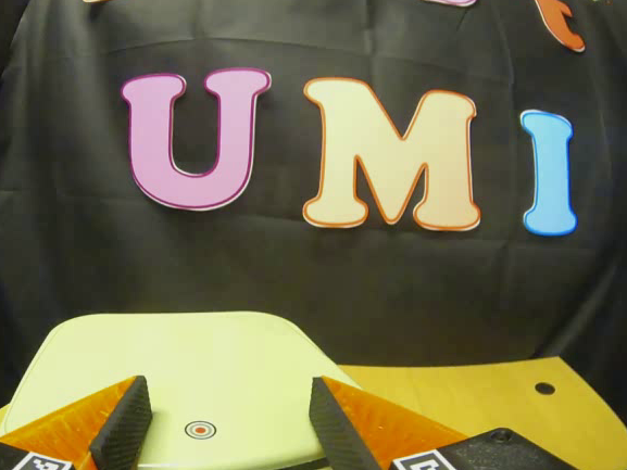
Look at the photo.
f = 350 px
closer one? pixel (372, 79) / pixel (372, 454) pixel (372, 454)
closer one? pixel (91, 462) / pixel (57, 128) pixel (91, 462)
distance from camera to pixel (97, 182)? approximately 58.5 cm
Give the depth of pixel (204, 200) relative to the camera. approximately 59.8 cm
